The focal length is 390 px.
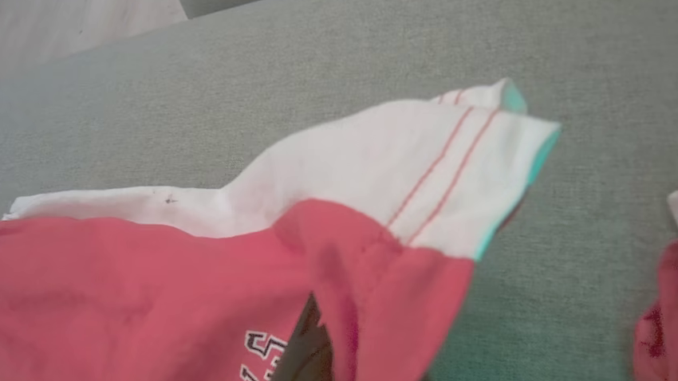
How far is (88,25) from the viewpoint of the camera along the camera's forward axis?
1.17 m

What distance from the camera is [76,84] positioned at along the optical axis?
1.141 ft

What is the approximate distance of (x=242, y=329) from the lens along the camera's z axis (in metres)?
0.13

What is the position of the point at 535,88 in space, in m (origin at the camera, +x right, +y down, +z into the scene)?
(0.090, -0.047, 0.186)

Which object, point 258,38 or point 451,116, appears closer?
point 451,116

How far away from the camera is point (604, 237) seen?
0.479 ft

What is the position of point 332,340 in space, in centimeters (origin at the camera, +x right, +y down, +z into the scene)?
(-0.1, 2.9, 7.2)

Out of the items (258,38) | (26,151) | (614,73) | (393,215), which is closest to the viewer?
(393,215)

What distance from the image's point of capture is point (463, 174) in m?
0.07

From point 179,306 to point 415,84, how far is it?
0.502 ft

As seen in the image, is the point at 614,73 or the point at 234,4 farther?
the point at 234,4

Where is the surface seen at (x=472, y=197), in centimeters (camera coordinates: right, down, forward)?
(2.4, 0.1, 7.1)

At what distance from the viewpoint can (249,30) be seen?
291mm

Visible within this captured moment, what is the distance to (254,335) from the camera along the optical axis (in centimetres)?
12.9

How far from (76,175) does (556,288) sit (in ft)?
0.99

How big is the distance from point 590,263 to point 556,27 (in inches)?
4.75

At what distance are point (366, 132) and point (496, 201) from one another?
38 mm

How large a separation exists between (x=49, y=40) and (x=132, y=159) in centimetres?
127.8

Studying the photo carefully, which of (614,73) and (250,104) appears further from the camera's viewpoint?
(250,104)

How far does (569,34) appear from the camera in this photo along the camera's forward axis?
19.5 centimetres

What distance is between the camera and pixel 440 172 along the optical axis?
0.252 feet

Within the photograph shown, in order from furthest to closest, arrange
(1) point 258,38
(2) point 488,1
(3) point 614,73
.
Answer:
(1) point 258,38 → (2) point 488,1 → (3) point 614,73

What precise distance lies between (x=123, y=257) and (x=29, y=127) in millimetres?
251
